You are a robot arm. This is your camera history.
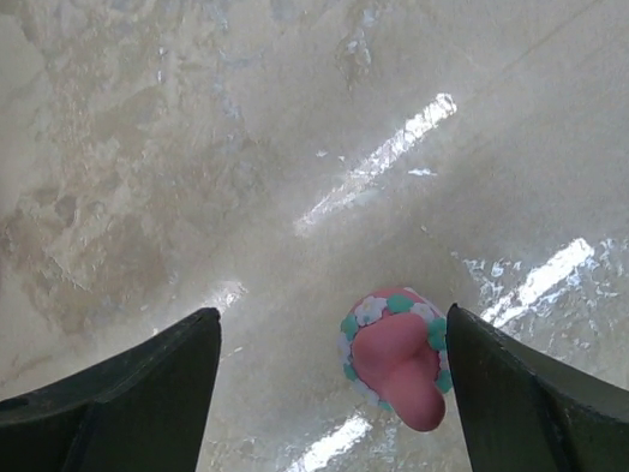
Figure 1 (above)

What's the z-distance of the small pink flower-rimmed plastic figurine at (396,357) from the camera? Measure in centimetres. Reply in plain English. Maybe 14.3 cm.
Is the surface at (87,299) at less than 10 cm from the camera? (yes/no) No.
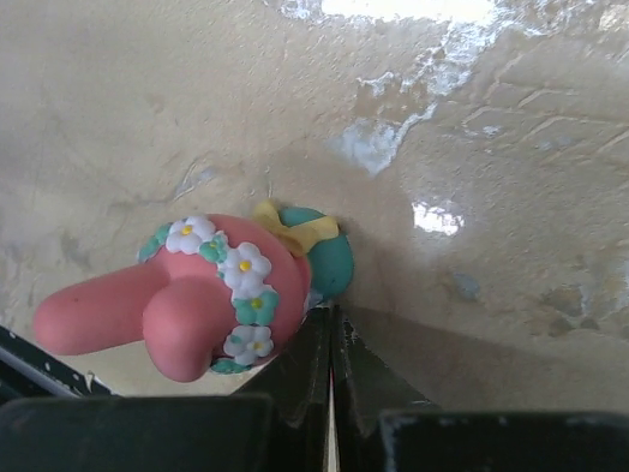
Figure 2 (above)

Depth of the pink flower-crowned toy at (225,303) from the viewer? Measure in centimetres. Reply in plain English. Approximately 10.5 cm.
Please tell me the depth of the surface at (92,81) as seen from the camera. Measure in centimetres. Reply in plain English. Around 19.1 cm.
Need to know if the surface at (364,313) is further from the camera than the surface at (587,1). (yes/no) Yes.
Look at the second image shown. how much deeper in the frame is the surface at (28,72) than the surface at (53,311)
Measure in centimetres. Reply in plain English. 12.1 cm behind.
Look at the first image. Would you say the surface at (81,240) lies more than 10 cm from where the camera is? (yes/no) Yes.
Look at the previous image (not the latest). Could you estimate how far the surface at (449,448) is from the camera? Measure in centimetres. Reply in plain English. 19.9 cm from the camera.
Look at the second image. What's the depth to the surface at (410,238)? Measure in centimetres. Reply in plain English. The camera is 13.2 cm from the surface at (410,238).
